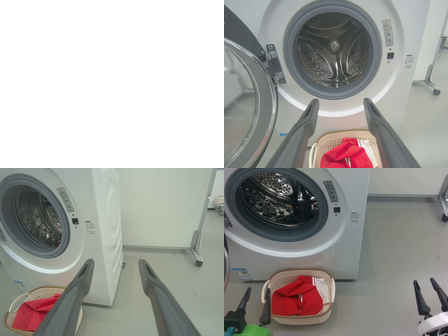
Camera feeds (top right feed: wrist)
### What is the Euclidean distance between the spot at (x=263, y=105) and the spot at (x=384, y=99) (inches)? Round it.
It comes to 17 inches.

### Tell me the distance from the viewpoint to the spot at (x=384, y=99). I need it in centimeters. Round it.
The camera is 48 centimeters from the spot at (x=384, y=99).

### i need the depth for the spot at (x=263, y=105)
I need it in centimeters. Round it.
Depth: 31 centimeters.

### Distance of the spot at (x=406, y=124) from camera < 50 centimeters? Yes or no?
no

